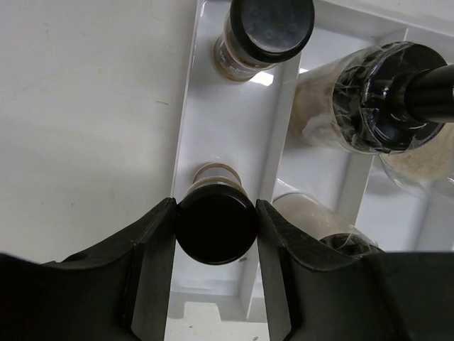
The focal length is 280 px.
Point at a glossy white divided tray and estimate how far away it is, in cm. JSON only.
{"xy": [234, 123], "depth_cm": 23.7}
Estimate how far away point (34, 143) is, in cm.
21.8
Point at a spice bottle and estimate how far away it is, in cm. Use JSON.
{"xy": [380, 99], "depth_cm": 13.4}
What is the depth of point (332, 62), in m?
0.180
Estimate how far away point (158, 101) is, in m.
0.226
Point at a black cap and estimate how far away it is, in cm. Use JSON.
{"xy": [272, 30], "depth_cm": 12.7}
